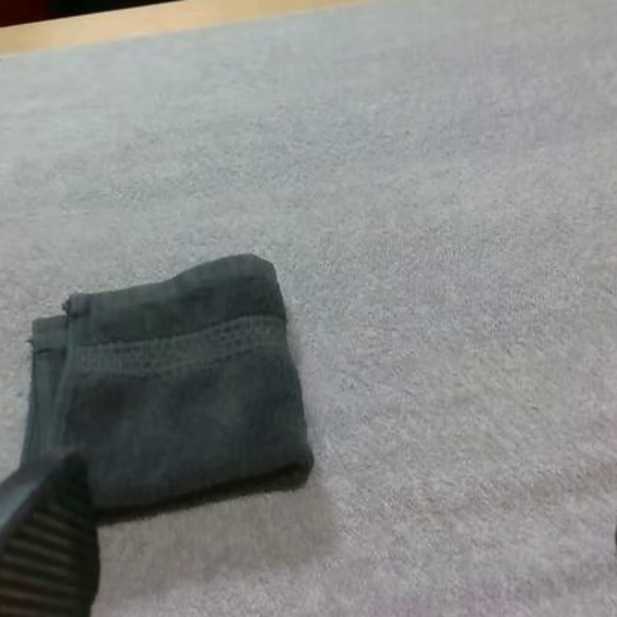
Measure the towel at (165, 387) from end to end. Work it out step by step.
Real span ≈ 14.5 cm
Edges: (28, 412), (294, 365)
Span in pixels = √((294 - 28)² + (412 - 365)²) = 270 px
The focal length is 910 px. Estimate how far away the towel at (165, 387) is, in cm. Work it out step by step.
Distance = focal length · real span / span in pixels = 910 · 14.5 / 270 = 48.9 cm
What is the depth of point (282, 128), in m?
0.67
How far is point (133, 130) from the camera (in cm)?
68.3
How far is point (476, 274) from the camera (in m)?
0.55
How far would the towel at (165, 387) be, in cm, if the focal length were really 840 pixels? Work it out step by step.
Distance = focal length · real span / span in pixels = 840 · 14.5 / 270 = 45.1 cm
